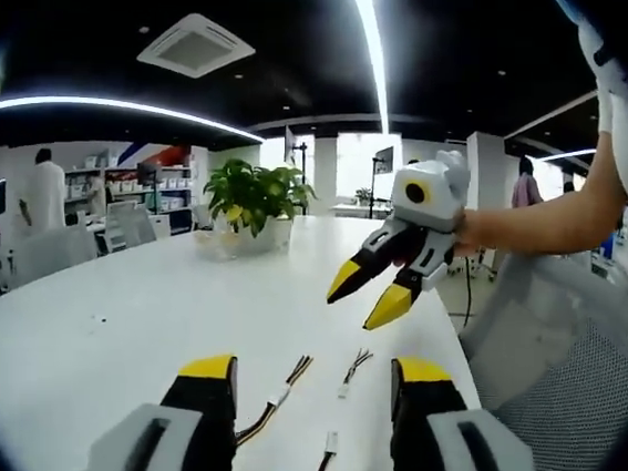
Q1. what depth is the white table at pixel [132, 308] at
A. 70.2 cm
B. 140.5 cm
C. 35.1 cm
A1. C.

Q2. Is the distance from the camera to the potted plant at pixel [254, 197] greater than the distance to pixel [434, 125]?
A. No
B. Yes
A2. A.

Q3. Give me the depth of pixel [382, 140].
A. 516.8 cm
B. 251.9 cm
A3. A.

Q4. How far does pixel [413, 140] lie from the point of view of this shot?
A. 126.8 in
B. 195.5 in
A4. B.

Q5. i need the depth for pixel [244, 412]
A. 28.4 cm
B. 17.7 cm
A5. B.

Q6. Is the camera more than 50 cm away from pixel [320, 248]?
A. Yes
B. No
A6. A.

